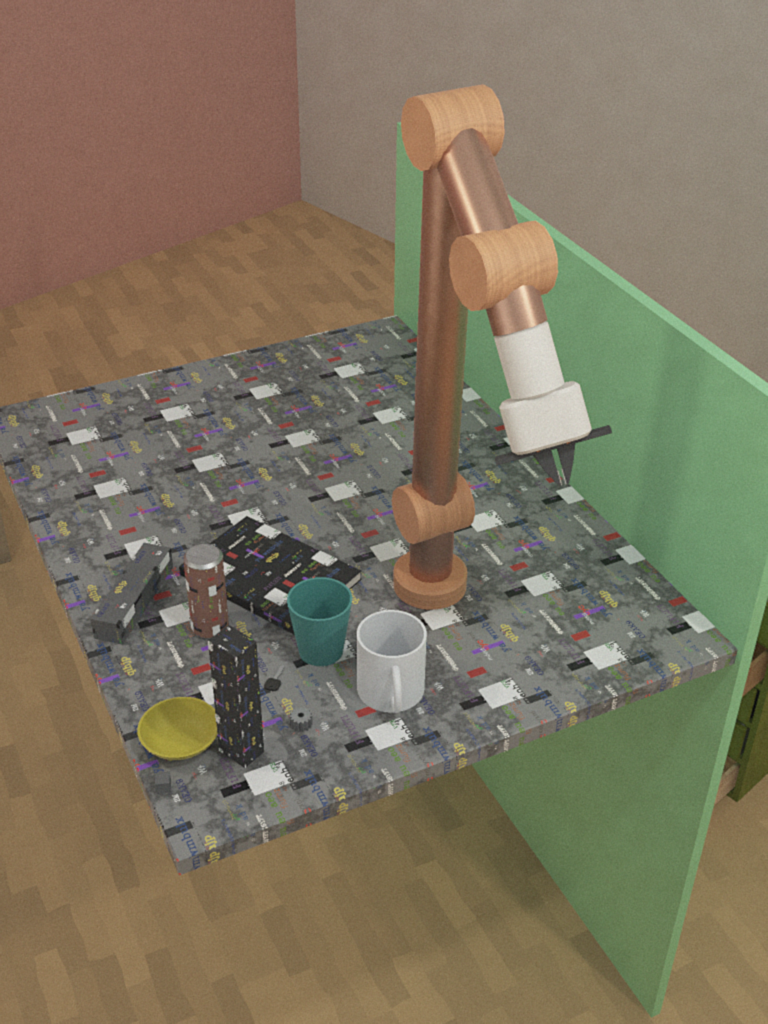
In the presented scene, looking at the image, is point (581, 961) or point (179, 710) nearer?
point (179, 710)

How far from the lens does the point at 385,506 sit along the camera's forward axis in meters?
2.017

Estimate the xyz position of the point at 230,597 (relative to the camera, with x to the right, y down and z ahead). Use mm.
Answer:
(-222, 124, 1827)

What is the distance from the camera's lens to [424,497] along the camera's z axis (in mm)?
1726

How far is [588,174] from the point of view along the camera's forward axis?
13.217ft

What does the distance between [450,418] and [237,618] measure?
0.433 m

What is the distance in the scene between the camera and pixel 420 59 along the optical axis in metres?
4.358

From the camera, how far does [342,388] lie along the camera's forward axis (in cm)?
229.7

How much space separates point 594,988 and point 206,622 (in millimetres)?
1154

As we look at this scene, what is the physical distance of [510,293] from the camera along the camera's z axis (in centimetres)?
135.3

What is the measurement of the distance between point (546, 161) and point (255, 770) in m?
3.026

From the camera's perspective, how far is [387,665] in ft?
5.283

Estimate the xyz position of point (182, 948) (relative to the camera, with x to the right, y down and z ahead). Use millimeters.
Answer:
(-386, 836, 2421)

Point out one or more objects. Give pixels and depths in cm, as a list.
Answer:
- can (206, 590): 171.1 cm
- book (272, 569): 186.4 cm

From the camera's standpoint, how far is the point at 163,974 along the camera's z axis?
7.797 ft

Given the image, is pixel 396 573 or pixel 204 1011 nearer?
pixel 396 573

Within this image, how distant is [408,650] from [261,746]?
0.243 m

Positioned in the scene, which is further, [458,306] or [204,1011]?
[204,1011]
